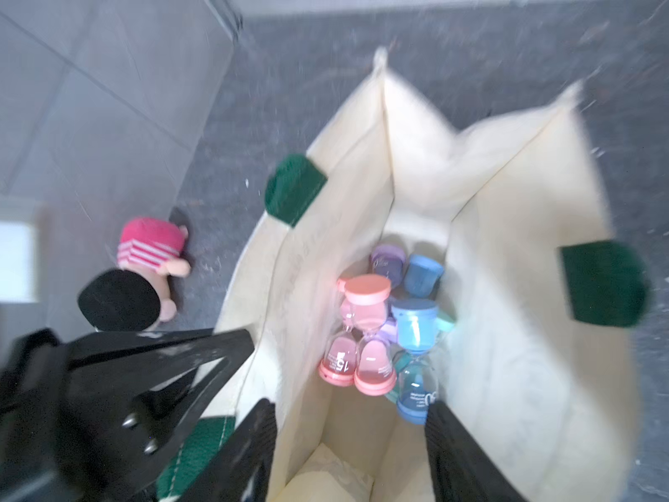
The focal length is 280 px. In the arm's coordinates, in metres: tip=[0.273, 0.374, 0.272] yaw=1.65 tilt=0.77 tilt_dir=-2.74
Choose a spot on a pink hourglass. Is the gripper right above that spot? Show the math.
Pink hourglass: at (340, 354)
Going straight down, the gripper lands at: (414, 361)
Gap right in the picture ≈ -0.071 m
Gap up in the picture ≈ 0.005 m
Picture right, in the arm's axes = (cos(yaw), sin(yaw)) = (cos(1.65), sin(1.65)) = (-0.079, 0.997)
Picture up, in the arm's axes = (-sin(yaw), cos(yaw)) = (-0.997, -0.079)
Move = gap right × picture right + gap up × picture up = -0.071 × (-0.079, 0.997) + 0.005 × (-0.997, -0.079) = (0.001, -0.071) m
Target = tip + move = (0.273, 0.374) + (0.001, -0.071) = (0.274, 0.303) m
Distance to move = √(0.001² + (-0.071)²) = 0.071 m
Lined up (within 0.02 m)? 0.071 ≥ 0.02, so no
